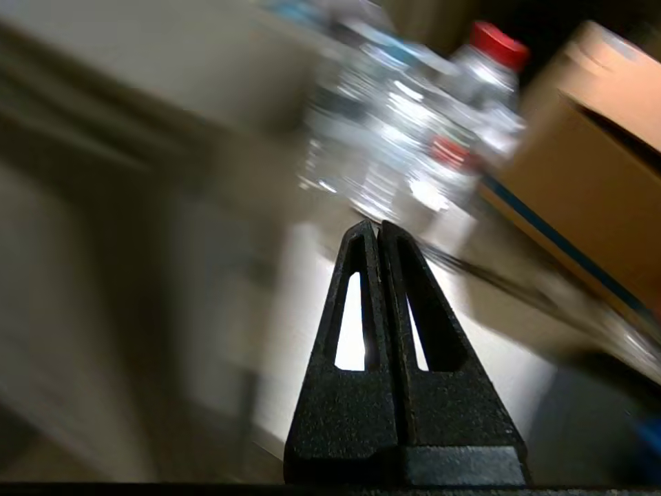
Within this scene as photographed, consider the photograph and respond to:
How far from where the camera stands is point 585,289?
0.573 meters

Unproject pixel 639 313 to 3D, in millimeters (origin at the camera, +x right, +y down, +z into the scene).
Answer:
(376, 80, 530)

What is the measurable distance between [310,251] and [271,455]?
0.692ft

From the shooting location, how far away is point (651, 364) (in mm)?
515

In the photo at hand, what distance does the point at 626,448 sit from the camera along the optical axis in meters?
0.452

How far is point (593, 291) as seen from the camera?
1.847 feet

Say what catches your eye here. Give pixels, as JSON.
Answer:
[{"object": "cardboard box", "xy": [620, 180]}]

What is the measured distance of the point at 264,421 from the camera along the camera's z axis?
0.383 meters

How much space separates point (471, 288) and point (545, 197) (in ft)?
0.478

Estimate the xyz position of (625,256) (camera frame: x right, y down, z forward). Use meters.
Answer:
(0.347, 0.010, 0.514)

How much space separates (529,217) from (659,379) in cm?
23.7

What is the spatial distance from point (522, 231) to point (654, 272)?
15.3 centimetres

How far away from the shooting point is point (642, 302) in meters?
0.523

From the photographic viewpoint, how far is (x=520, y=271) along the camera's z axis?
0.570 metres

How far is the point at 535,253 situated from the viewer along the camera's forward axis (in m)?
0.592
